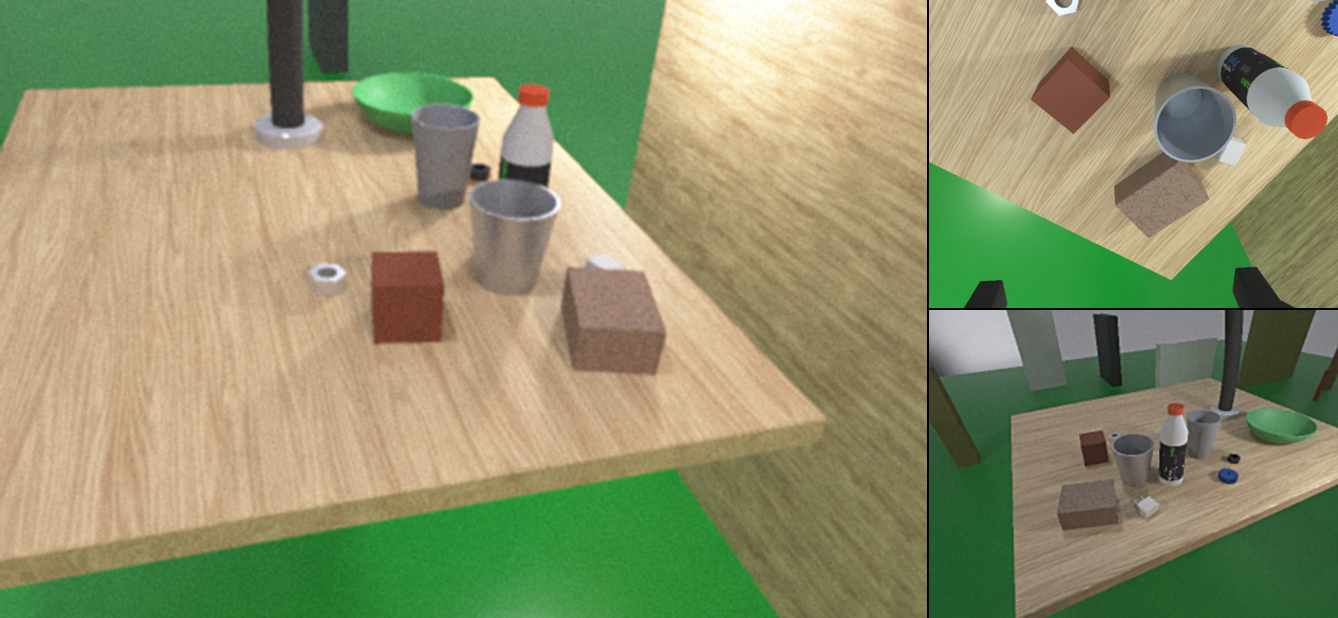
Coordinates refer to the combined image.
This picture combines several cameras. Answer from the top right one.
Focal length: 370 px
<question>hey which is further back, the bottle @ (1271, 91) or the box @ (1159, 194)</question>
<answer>box</answer>
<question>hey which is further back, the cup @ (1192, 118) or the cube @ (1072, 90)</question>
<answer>cup</answer>
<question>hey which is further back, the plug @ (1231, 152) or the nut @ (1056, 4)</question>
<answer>plug</answer>
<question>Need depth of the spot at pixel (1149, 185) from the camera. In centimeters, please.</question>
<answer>47.4</answer>
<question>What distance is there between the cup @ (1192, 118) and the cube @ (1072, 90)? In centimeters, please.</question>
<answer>16.3</answer>
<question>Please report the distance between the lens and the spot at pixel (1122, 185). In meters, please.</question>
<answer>0.511</answer>
